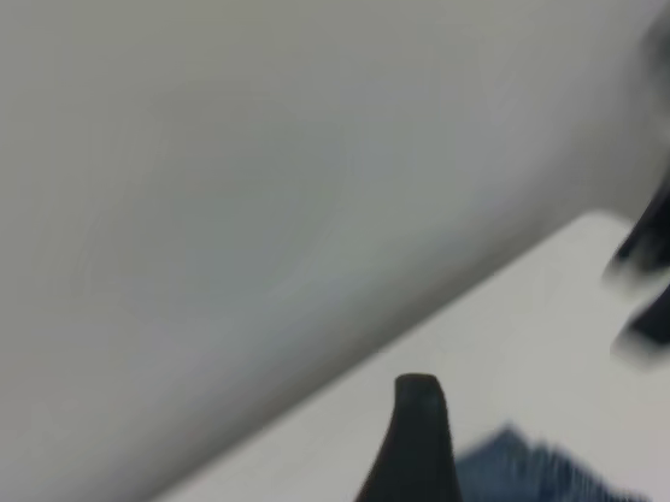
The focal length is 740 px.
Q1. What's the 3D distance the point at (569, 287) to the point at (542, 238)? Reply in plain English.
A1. The Euclidean distance from the point at (569, 287) to the point at (542, 238) measures 24.7 cm.

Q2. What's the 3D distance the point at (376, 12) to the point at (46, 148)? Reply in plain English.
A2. The Euclidean distance from the point at (376, 12) to the point at (46, 148) measures 32.6 cm.

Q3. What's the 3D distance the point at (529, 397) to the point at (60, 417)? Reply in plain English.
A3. The Euclidean distance from the point at (529, 397) to the point at (60, 417) measures 47.6 cm.

